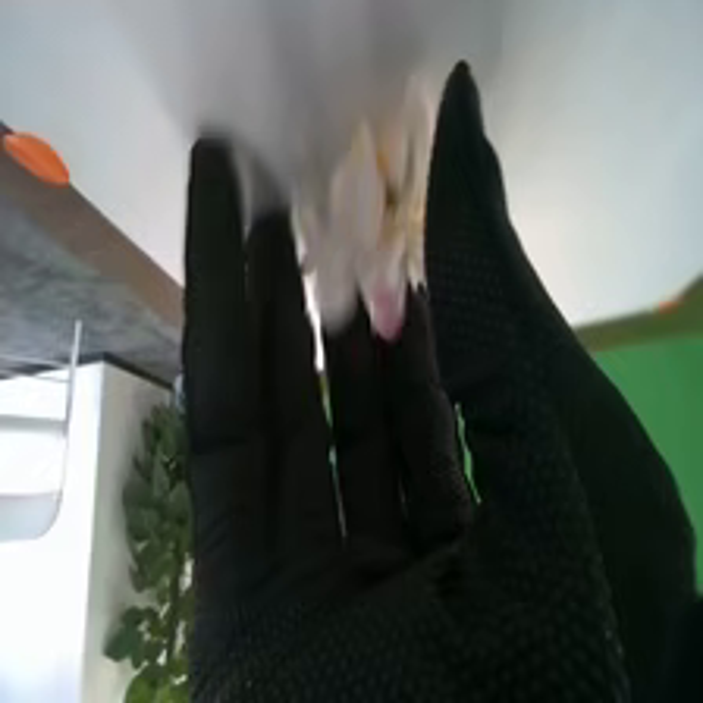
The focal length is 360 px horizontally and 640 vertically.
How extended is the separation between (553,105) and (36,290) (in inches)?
94.31

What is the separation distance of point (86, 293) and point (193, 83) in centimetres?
227.9

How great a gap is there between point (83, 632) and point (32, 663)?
11.80 inches

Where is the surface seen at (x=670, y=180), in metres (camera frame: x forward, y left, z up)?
(0.152, -0.136, 0.041)

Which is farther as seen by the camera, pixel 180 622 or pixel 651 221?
pixel 180 622

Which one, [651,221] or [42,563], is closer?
[651,221]

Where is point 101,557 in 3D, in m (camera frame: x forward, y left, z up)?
(2.339, 1.684, -0.779)

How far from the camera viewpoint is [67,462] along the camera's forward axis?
235.0cm

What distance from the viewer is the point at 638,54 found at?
0.109 metres

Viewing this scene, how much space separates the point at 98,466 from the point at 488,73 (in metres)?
2.889

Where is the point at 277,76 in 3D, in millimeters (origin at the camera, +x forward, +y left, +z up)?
(106, 23, 46)

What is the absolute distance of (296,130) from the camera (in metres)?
0.109

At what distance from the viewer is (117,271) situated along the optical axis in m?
0.167

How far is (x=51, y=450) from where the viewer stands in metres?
2.259

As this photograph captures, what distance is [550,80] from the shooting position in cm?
11.3

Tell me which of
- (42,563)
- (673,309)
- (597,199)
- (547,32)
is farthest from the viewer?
(42,563)

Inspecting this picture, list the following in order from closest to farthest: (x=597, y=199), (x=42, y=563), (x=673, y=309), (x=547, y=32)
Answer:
(x=547, y=32), (x=597, y=199), (x=673, y=309), (x=42, y=563)

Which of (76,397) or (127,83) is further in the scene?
(76,397)

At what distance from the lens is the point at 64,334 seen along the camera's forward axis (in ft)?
7.054

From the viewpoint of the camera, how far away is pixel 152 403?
8.946 ft

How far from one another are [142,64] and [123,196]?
0.153 ft

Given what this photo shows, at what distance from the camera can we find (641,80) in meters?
0.115

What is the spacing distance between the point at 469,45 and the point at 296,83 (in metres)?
0.051
